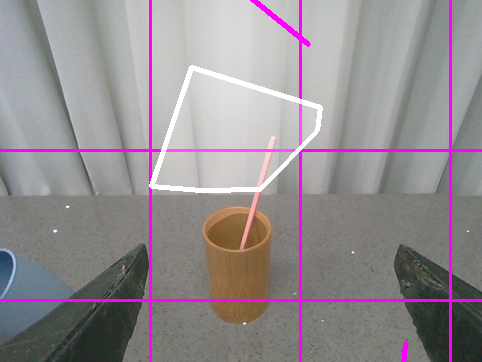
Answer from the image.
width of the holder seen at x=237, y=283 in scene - 7.4 centimeters
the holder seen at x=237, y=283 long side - 14.6 centimeters
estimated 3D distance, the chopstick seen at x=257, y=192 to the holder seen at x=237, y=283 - 10.9 centimeters
